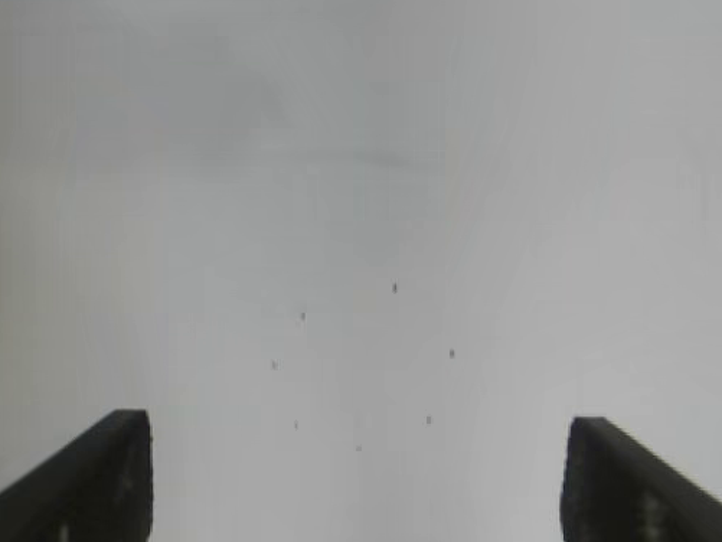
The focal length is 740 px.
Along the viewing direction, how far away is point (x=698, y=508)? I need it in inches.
Looks like 3.6 in.
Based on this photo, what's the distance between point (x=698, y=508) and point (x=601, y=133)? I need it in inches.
11.8 in or so.
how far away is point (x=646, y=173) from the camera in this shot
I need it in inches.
It's roughly 14.5 in from the lens.
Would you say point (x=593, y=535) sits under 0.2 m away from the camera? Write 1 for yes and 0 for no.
1
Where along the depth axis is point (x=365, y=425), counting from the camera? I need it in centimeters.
Around 35.5 cm.
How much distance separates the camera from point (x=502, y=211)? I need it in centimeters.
I'd estimate 36.2 cm.
